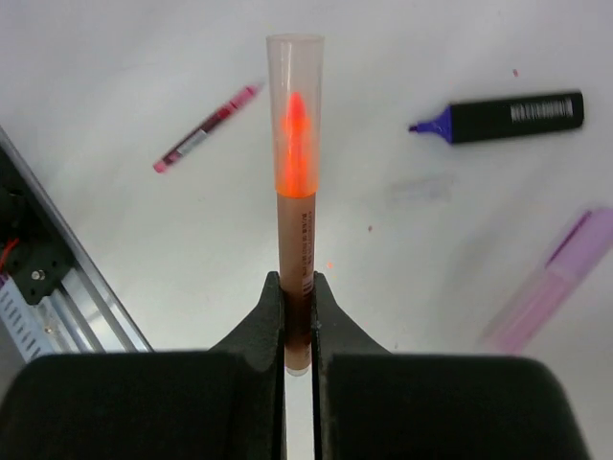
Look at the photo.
> How wide is the black purple-tipped marker, so I know how far to open the claw in centimeters? Just the number.
2.5
> Give the depth of the pink-lilac pen located at x=551, y=282 relative to the camera. (in centimeters) Just the number.
21.4
> Which is at less depth: the black purple-tipped marker or the thin red pen located at x=206, y=127?
black purple-tipped marker
> Along the viewing direction, how far away is the orange pen located at x=295, y=205 in centimeters? Just the number.
11.5
